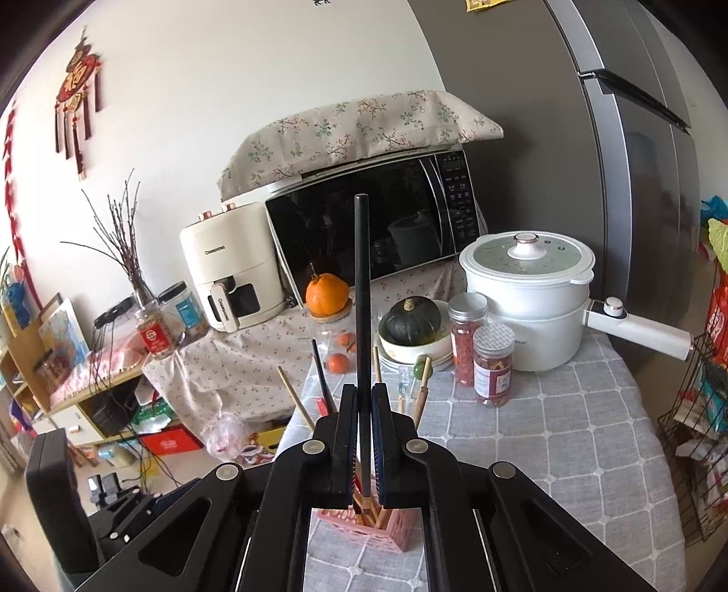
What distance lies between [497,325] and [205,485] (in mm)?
375

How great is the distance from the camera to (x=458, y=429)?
1.200 ft

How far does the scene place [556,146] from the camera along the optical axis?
41.3cm

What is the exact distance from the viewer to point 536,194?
549mm

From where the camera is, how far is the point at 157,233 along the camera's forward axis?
71.8 cm

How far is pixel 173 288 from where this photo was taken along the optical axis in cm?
61.2

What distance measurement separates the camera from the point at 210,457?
2.629ft

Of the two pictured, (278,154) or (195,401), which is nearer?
(278,154)

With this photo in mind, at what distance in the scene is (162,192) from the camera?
0.670 metres

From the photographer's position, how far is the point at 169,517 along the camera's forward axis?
0.041 metres

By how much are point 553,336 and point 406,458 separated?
1.251 feet

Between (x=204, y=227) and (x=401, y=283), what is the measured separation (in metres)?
0.483

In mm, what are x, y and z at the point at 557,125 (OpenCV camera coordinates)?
(402, -410, 375)

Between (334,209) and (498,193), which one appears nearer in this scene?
(334,209)

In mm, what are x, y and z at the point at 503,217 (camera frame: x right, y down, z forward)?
(410, -308, 731)

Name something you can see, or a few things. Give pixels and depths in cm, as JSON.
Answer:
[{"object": "dark squash", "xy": [412, 319], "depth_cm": 47.1}, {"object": "black chopstick", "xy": [363, 292], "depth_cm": 10.9}, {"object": "white electric pot", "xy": [528, 292], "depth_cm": 32.5}, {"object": "holder", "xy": [364, 524], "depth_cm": 21.1}]

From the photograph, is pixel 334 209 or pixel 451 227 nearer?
pixel 334 209

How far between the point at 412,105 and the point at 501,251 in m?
0.343
